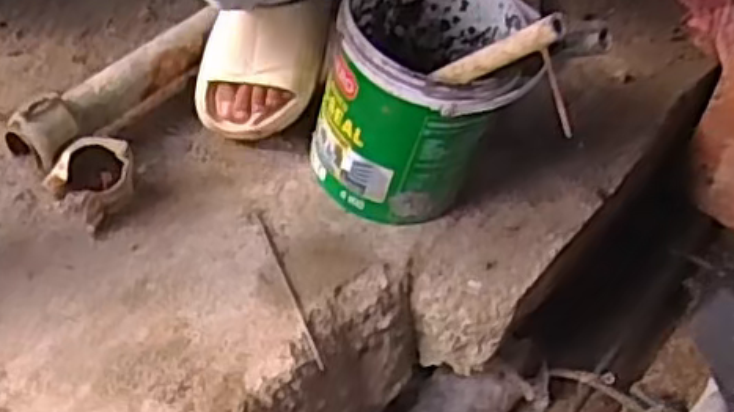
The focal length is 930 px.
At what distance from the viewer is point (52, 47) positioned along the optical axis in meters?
1.04

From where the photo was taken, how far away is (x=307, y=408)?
2.774ft

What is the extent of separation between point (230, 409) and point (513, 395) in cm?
36.1

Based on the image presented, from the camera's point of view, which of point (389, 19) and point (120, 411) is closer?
point (120, 411)

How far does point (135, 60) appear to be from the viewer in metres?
0.95

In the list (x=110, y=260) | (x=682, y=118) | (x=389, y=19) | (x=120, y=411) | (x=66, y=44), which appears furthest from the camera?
(x=682, y=118)

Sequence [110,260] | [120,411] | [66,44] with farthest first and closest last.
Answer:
[66,44], [110,260], [120,411]

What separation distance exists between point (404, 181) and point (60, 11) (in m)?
0.48

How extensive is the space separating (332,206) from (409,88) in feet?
0.60

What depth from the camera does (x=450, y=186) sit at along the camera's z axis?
93.7 centimetres

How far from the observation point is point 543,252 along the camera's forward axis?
0.96m

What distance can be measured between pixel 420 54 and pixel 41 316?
1.501 ft

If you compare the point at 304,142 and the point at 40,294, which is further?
the point at 304,142

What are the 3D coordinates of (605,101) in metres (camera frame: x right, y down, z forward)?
(0.283, -0.123, 1.134)

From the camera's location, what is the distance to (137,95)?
0.94 meters

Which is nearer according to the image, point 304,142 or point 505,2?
point 505,2

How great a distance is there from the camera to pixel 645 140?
3.544 ft

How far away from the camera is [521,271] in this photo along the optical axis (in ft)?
3.11

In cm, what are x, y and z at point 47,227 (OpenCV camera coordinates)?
(-30.4, 2.0, 87.3)

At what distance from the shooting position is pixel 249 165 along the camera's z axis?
964 mm

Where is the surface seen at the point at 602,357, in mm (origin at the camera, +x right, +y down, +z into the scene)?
(267, 172, 1058)

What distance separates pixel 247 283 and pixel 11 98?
0.34m

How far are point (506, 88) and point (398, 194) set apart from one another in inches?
6.06
